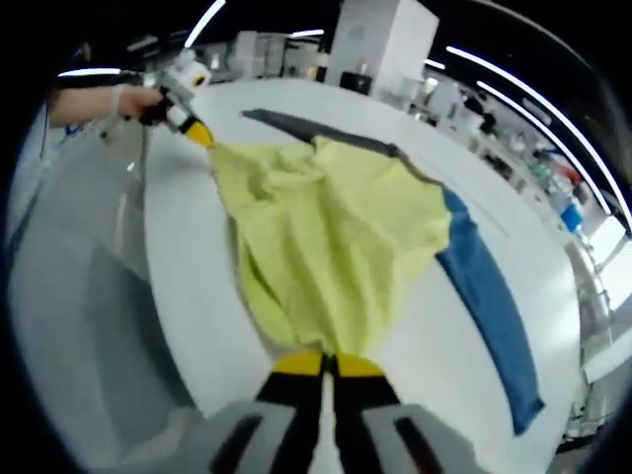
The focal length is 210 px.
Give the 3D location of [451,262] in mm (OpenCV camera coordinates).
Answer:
(164, 9, 233)

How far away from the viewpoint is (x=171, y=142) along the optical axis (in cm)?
32.5

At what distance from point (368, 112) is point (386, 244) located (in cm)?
75.6

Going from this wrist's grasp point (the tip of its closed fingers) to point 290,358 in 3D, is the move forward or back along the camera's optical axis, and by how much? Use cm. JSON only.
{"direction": "back", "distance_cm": 3.3}

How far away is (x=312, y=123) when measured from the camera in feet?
1.462

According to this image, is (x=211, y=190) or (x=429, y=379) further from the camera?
(x=211, y=190)

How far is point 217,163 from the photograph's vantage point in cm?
26.4

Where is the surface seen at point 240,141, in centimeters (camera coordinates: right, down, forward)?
(-16.8, -22.4, 33.9)

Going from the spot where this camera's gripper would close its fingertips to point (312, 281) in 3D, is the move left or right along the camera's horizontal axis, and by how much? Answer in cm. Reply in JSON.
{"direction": "left", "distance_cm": 2.1}

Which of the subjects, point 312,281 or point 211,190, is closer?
point 312,281

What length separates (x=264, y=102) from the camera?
0.571 meters

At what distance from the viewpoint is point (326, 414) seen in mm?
119

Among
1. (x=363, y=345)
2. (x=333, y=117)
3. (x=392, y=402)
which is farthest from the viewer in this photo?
(x=333, y=117)

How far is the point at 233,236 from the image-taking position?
20.2 centimetres

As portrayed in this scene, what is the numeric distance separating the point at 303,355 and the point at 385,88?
122.09 inches

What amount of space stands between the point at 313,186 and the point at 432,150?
19.99 inches

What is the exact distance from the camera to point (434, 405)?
129 millimetres

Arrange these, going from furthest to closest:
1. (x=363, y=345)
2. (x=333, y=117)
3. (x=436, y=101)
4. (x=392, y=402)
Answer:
(x=436, y=101)
(x=333, y=117)
(x=363, y=345)
(x=392, y=402)

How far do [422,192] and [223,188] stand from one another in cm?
31.3

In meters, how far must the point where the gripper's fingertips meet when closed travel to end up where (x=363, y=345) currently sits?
0.023

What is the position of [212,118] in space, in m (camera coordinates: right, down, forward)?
(-0.323, -0.394, 0.431)

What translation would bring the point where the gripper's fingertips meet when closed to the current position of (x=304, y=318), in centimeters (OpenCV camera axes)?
(-2.7, -0.8, 2.1)

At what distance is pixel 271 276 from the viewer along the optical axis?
0.171 meters

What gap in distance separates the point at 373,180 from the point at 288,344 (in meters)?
0.269

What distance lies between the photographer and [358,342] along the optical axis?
0.139 m

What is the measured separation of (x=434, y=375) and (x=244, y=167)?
1.109 feet
